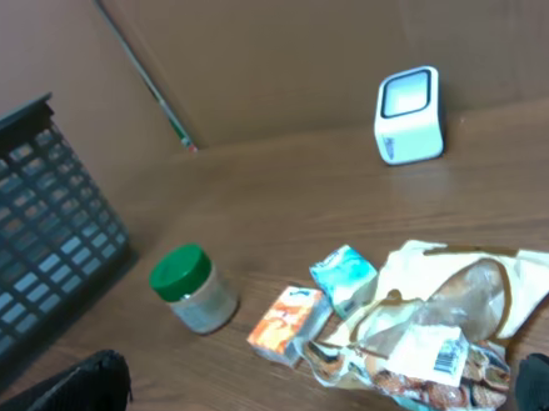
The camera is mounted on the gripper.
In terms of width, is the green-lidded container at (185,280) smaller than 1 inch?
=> No
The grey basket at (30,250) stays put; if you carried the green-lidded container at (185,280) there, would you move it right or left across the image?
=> left
